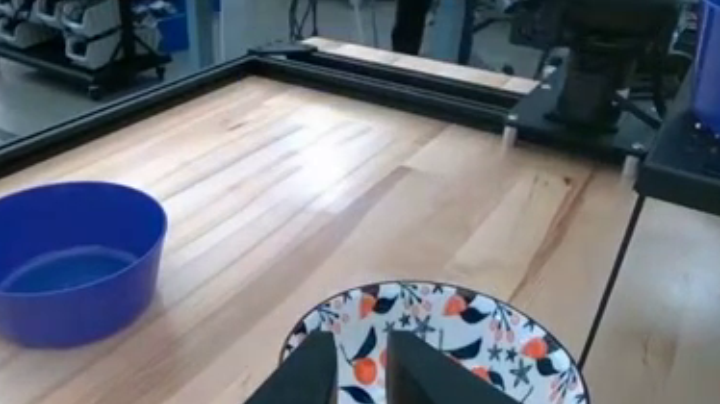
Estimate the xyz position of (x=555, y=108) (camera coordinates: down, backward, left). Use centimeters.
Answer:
(-8.4, -59.6, -17.7)

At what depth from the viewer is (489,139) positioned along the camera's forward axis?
1.986 ft

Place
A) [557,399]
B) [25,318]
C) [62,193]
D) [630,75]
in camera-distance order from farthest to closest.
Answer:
[630,75]
[62,193]
[25,318]
[557,399]

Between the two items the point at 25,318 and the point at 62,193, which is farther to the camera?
the point at 62,193

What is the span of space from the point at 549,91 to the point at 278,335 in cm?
42.6

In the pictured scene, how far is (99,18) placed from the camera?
115.29 inches

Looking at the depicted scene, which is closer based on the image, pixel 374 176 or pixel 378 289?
pixel 378 289

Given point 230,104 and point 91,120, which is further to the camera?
point 230,104

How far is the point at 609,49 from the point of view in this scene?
549mm

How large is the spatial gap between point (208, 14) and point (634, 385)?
113.68 inches

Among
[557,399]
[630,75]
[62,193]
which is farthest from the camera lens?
[630,75]

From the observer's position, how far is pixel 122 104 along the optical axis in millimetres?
588

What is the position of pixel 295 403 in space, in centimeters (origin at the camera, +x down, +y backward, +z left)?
(2.5, -7.4, 0.8)

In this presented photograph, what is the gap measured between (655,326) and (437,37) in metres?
2.130

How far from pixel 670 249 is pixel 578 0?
211mm

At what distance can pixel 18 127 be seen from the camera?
2.683 meters

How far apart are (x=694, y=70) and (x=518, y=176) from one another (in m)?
0.274

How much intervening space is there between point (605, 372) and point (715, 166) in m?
0.144

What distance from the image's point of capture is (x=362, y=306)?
0.949ft

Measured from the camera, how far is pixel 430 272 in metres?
0.406

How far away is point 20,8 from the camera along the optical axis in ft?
9.979

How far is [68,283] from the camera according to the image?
1.203ft

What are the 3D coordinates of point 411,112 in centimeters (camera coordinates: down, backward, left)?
(-9.0, -65.5, -5.0)
